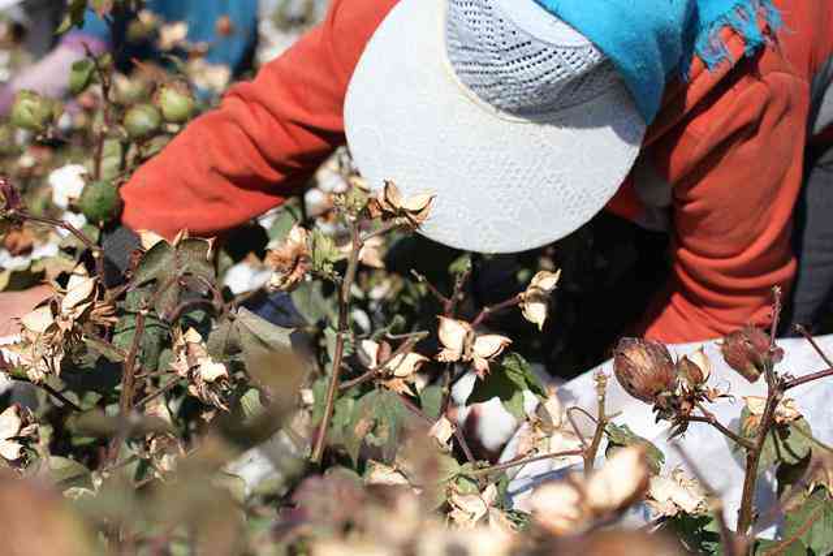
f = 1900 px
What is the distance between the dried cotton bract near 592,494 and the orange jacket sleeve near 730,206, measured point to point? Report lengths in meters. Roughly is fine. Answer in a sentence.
Taking depth into account, the dried cotton bract near 592,494 and the orange jacket sleeve near 730,206 are 1.2m apart.
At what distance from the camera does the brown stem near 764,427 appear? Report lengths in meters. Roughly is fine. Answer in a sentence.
The brown stem near 764,427 has a depth from the camera of 1.6m.
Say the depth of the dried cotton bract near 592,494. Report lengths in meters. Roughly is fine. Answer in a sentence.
The dried cotton bract near 592,494 has a depth from the camera of 1.1m.
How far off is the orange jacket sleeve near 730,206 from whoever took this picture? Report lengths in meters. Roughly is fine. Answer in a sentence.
The depth of the orange jacket sleeve near 730,206 is 2.2m.
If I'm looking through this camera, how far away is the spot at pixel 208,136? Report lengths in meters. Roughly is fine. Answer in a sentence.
Judging by eye, the spot at pixel 208,136 is 2.3m from the camera.
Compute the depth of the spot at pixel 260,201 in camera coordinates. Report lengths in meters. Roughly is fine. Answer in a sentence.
Judging by eye, the spot at pixel 260,201 is 2.3m from the camera.
